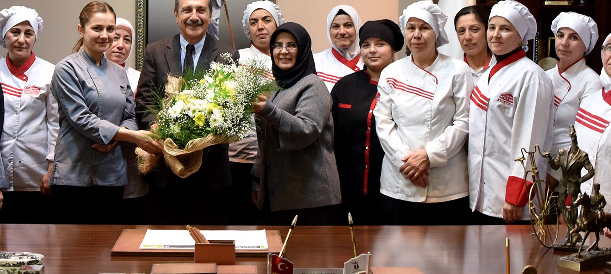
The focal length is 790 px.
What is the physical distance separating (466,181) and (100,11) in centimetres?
194

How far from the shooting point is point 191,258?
2540 millimetres

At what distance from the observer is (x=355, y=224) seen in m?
4.18

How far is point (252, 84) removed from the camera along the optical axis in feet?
10.6

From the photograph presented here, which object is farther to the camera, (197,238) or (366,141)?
(366,141)

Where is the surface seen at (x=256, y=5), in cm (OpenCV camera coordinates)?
(-29, -78, 466)

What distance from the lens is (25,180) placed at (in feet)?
13.9

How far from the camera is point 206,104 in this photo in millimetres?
3005

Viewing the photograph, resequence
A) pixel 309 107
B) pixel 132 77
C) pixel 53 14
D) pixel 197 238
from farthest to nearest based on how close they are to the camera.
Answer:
1. pixel 53 14
2. pixel 132 77
3. pixel 309 107
4. pixel 197 238

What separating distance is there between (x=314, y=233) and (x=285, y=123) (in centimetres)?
64

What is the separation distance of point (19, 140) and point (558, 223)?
9.27 feet

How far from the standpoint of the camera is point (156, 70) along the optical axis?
4024 millimetres

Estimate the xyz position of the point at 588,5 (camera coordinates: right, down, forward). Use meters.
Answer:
(1.97, -0.92, 5.72)

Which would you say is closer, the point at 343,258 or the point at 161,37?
the point at 343,258

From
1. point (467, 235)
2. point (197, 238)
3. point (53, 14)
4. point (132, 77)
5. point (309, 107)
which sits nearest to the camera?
point (197, 238)

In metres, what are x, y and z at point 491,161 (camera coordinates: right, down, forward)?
(0.85, 0.11, 3.74)

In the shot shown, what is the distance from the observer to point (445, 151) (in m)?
3.72

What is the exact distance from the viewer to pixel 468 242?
9.43 feet

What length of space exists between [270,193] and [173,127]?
756 millimetres

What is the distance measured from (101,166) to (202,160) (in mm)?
552

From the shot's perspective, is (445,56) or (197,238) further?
(445,56)

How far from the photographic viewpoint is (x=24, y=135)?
424cm

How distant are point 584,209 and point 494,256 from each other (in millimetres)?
319
